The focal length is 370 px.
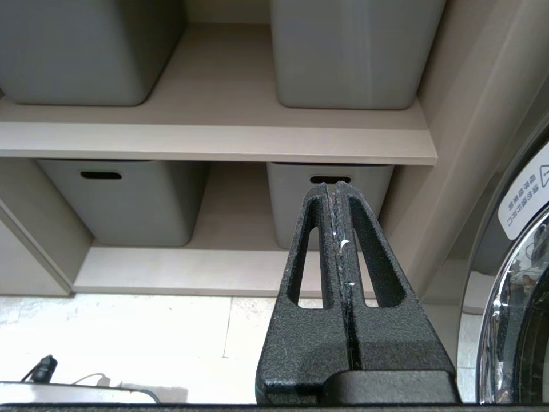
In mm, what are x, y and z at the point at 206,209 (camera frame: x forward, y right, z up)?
(1017, -178, -9)

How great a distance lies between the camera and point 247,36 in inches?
31.54

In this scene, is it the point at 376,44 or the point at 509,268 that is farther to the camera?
the point at 376,44

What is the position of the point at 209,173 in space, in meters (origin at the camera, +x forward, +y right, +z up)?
(1.103, -0.183, 0.096)

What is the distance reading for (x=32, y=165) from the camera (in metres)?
0.731

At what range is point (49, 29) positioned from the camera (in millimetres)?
536

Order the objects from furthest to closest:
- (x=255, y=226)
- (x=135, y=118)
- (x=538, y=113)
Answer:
(x=255, y=226) → (x=135, y=118) → (x=538, y=113)

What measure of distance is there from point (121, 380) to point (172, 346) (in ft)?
0.372

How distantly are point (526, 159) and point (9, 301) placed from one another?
1050mm

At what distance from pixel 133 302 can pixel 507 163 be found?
81.7cm

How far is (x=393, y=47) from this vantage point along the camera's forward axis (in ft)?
1.718

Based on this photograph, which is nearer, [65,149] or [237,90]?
[65,149]

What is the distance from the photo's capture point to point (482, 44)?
0.402m

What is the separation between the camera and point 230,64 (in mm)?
726

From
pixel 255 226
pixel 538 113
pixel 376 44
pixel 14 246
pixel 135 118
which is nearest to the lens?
pixel 538 113

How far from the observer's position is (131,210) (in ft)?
2.722

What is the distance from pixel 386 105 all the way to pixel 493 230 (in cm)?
31.2

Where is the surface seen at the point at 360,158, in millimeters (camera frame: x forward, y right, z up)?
(553, 131, 71)

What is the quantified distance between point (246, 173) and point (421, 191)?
597mm

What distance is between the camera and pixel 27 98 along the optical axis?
0.631 metres

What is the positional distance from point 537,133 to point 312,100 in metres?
0.357

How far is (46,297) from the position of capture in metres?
0.902

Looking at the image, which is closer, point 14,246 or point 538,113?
point 538,113
